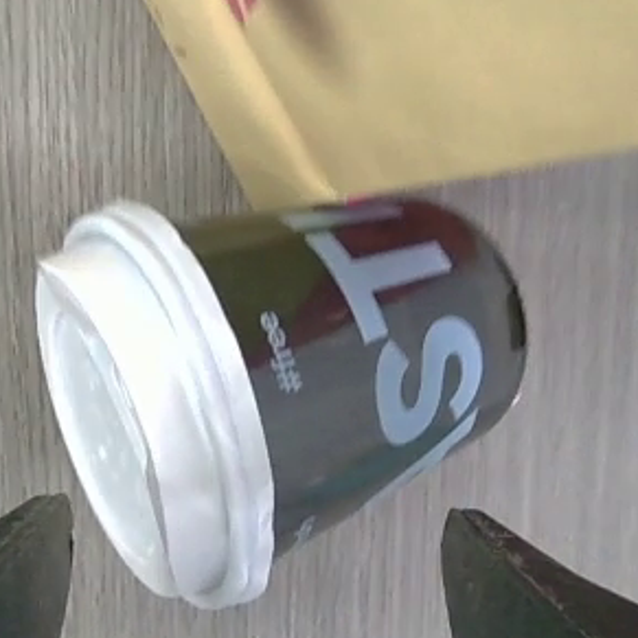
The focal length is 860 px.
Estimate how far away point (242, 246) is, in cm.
16.8
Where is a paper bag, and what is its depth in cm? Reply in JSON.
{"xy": [404, 42], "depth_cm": 12.3}
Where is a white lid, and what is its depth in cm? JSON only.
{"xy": [156, 413], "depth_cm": 15.1}
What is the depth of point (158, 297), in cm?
15.5
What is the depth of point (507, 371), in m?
0.205
